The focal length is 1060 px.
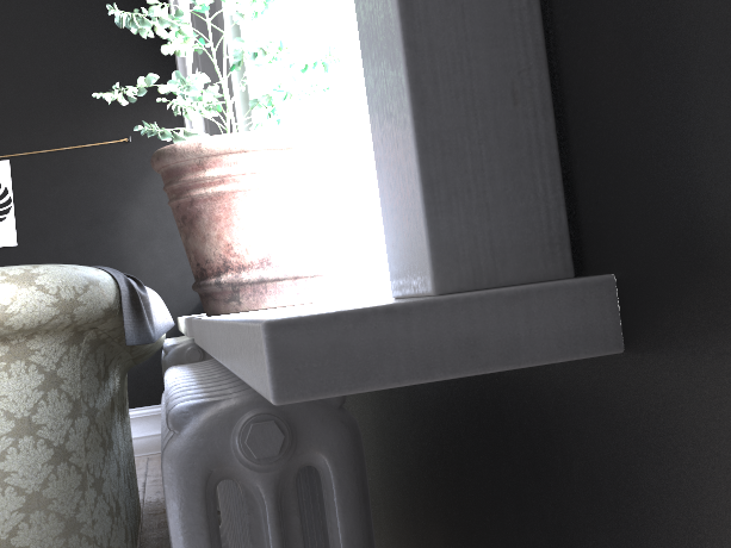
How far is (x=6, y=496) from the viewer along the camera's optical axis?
10.9 ft

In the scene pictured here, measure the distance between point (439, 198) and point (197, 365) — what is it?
4.38ft

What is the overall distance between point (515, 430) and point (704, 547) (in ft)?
1.40

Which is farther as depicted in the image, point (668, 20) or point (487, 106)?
point (487, 106)

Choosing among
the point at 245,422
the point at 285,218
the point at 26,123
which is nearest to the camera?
the point at 245,422

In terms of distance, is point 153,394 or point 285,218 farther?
point 153,394

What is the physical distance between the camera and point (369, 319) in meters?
0.84

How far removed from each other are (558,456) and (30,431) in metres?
2.66

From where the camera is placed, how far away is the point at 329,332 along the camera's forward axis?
829 millimetres

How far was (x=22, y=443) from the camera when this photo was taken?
11.1 ft

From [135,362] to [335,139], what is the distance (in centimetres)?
199

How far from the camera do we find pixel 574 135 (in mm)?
927

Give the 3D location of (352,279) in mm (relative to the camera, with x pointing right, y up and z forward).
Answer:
(-31, -14, 2627)

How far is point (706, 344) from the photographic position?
735 millimetres

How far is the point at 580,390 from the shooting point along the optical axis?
0.98m

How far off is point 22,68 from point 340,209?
5339mm

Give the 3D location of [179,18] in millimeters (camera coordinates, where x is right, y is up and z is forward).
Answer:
(-383, 530, 2251)

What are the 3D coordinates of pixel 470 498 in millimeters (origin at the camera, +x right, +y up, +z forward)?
(143, -305, 1424)

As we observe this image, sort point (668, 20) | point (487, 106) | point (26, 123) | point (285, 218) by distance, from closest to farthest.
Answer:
point (668, 20), point (487, 106), point (285, 218), point (26, 123)

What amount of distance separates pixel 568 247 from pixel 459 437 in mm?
554

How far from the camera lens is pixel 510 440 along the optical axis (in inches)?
47.8

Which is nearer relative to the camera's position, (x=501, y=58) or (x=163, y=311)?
(x=501, y=58)

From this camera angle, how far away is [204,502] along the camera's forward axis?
1.29 meters
